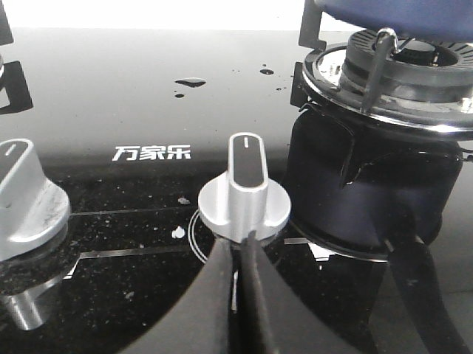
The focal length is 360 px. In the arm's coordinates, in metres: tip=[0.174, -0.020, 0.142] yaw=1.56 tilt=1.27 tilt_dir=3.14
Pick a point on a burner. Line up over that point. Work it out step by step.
Burner: at (403, 70)
Where the gripper would land: (234, 326)
Gap right in the image: about 0.120 m
Gap up in the image: about 0.177 m
Image right, in the arm's axes = (cos(yaw), sin(yaw)) = (cos(1.56), sin(1.56)) = (0.011, 1.000)
Image up, in the arm's axes = (-sin(yaw), cos(yaw)) = (-1.000, 0.011)
Move = gap right * image right + gap up * image up = 0.120 * (0.011, 1.000) + 0.177 * (-1.000, 0.011) = (-0.176, 0.122) m
New position = tip + move = (0.174, -0.020) + (-0.176, 0.122) = (-0.002, 0.102) m
Length of the move = sqrt((-0.176)^2 + 0.122^2) = 0.214 m
Lined up before the move (within 0.02 m)? 0.214 >= 0.02, so no
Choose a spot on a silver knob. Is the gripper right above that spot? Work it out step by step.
Silver knob: at (244, 195)
Where the gripper would land: (234, 326)
Gap right in the image: about 0.003 m
Gap up in the image: about 0.030 m
Image right, in the arm's axes = (cos(yaw), sin(yaw)) = (cos(1.56), sin(1.56)) = (0.011, 1.000)
Image up, in the arm's axes = (-sin(yaw), cos(yaw)) = (-1.000, 0.011)
Move = gap right * image right + gap up * image up = 0.003 * (0.011, 1.000) + 0.030 * (-1.000, 0.011) = (-0.030, 0.003) m
New position = tip + move = (0.174, -0.020) + (-0.030, 0.003) = (0.144, -0.017) m
Length of the move = sqrt((-0.030)^2 + 0.003^2) = 0.030 m
Lined up (within 0.02 m)? 0.030 >= 0.02, so no
